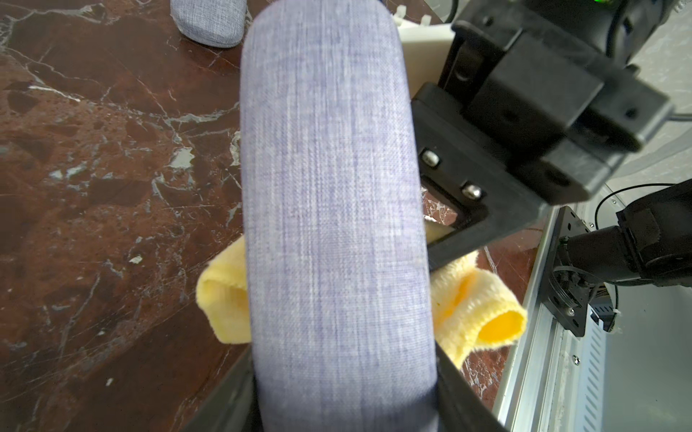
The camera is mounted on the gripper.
depth to point (x=177, y=261): 6.6 inches
Euclidean distance point (x=274, y=124) to the eyeglass case at (x=337, y=224): 1.3 inches
sensor-to-eyeglass case at (x=337, y=224) distance: 2.6 inches
measured distance point (x=177, y=261) to point (x=566, y=280): 17.6 inches
